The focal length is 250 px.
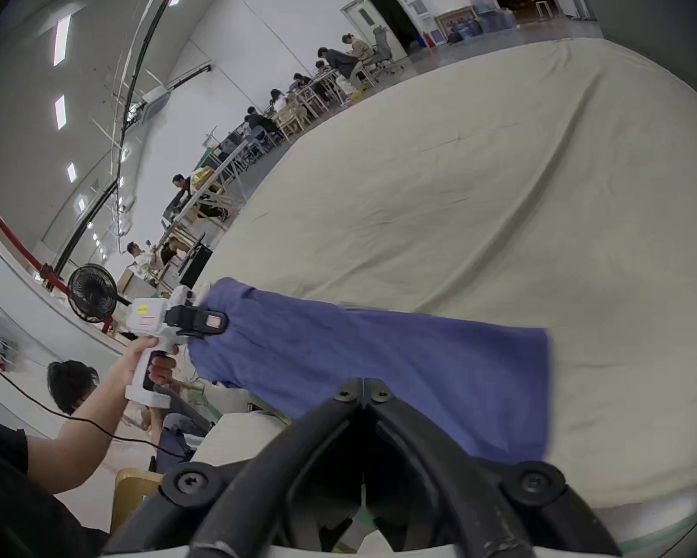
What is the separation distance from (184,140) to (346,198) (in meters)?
11.312

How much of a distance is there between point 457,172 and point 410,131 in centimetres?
30.5

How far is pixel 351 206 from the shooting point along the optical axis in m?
0.553

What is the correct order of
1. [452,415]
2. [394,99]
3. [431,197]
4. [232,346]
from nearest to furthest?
[452,415], [232,346], [431,197], [394,99]

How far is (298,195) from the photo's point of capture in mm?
813

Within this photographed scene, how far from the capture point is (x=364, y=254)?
17.00 inches

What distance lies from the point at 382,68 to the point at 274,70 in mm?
4065

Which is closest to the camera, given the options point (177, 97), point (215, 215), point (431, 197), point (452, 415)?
point (452, 415)

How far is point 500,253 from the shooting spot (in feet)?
0.895

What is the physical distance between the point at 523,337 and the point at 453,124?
1.774ft

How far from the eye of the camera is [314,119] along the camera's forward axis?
4.963 meters

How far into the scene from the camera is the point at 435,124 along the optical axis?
55.1 centimetres

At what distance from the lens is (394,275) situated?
364mm

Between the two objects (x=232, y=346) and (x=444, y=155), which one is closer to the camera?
(x=232, y=346)

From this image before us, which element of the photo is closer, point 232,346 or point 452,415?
point 452,415

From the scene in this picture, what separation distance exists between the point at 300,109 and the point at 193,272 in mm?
4710

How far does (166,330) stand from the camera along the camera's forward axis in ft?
1.130

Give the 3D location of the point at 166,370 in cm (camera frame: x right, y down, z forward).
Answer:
(-33.5, 16.9, 35.8)

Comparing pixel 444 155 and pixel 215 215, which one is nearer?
pixel 444 155

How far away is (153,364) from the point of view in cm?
33.9

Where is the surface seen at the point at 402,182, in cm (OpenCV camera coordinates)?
(11.1, -20.0, 48.4)

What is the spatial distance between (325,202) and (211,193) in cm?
396.7

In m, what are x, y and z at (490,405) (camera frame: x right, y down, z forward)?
(0.131, 0.120, 0.188)
